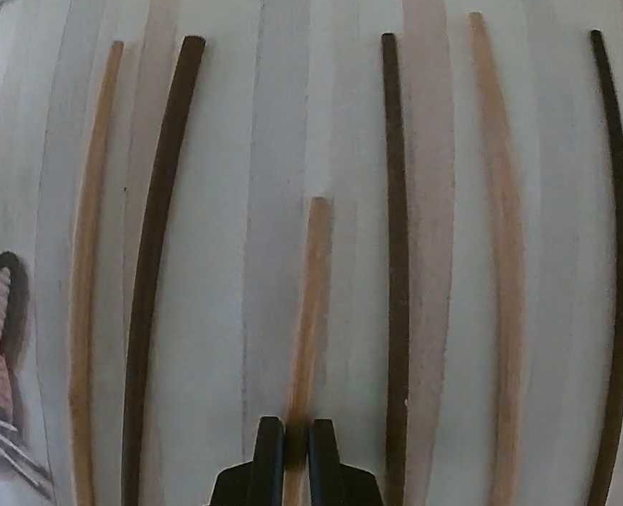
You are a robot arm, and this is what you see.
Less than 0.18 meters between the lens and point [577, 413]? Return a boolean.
true
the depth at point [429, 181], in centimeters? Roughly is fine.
11 centimeters
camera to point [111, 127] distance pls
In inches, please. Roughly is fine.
5 inches
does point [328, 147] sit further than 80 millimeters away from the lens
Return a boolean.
true
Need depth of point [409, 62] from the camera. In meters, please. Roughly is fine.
0.11 meters
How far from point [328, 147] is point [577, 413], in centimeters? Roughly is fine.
10 centimeters
